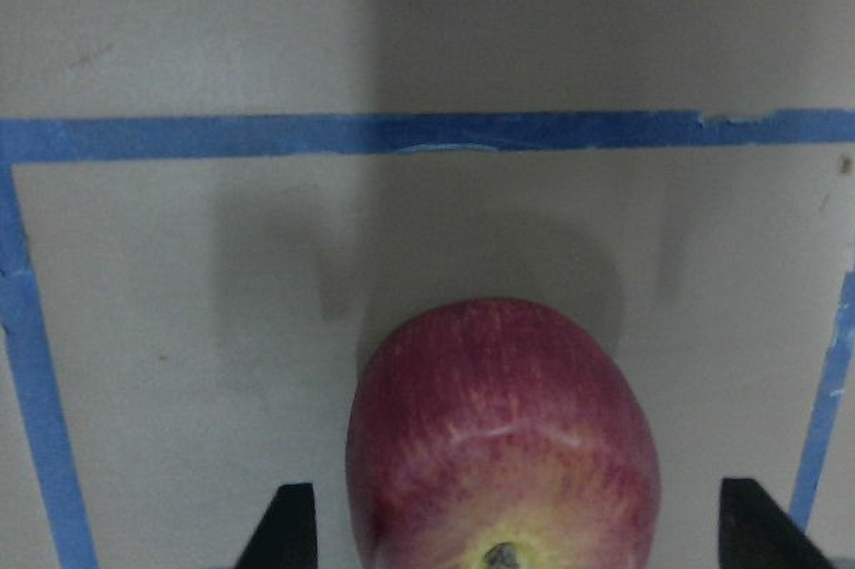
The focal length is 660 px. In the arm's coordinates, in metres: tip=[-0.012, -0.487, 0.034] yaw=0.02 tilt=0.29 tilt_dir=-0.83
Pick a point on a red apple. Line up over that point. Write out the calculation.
Red apple: pixel (503, 479)
Spot straight below the gripper: (512, 494)
Offset right in the image: about -0.008 m
Offset up in the image: about 0.021 m
Image right, in the arm's axes = (cos(yaw), sin(yaw)) = (cos(0.02), sin(0.02)) = (1.000, 0.020)
Image up, in the arm's axes = (-sin(yaw), cos(yaw)) = (-0.020, 1.000)
Move = offset right * image right + offset up * image up = -0.008 * (1.000, 0.020) + 0.021 * (-0.020, 1.000) = (-0.008, 0.021) m
Goal = tip + move = (-0.012, -0.487) + (-0.008, 0.021) = (-0.020, -0.466) m
Length of the move = sqrt((-0.008)^2 + 0.021^2) = 0.022 m
Already lined up (within 0.02 m)? 0.022 >= 0.02, so no
